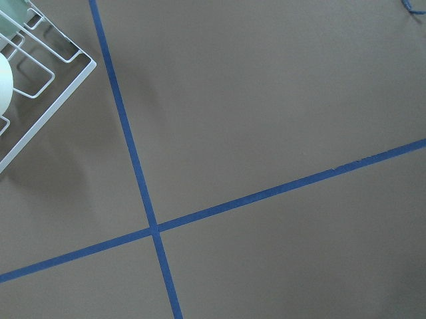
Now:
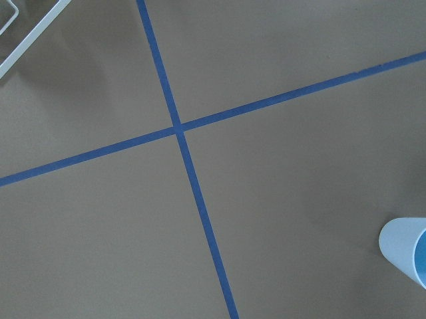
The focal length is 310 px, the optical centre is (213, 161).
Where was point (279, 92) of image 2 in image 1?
[255, 191]
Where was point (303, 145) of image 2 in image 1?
[281, 246]
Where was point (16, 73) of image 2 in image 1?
[6, 178]
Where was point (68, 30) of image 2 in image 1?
[54, 136]
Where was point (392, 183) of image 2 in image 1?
[379, 287]
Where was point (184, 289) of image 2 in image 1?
out of view
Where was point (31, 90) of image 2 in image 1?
[19, 193]
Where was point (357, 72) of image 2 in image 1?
[334, 168]
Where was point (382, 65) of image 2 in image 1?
[360, 160]
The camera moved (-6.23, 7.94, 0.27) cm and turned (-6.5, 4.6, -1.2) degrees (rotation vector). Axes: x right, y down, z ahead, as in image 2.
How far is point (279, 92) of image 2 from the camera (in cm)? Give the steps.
Match in image 1: (255, 191)
Lens distortion: small
Corrected for the turn = (255, 191) rotated by (6.5, -4.6, 1.2) degrees = (229, 156)
Shift in y = 156 - 92 = 64 px
Pixels from centre = 156 - 161 = -5 px
Depth = (focal length × move down - pixels from centre × move ahead) / shift = (310 × 7.94 - (-5) × 0.27) / 64 = (2461.4 - (-1.35)) / 64 = 2462.75 / 64 = 38.5 cm
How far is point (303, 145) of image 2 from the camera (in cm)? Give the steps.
Match in image 1: (281, 246)
Lens distortion: small
Corrected for the turn = (281, 246) rotated by (6.5, -4.6, 1.2) degrees = (253, 209)
Shift in y = 209 - 145 = 64 px
Pixels from centre = 209 - 161 = 48 px
Depth = (focal length × move down - pixels from centre × move ahead) / shift = (310 × 7.94 - 48 × 0.27) / 64 = (2461.4 - 12.96) / 64 = 2448.44 / 64 = 38.3 cm
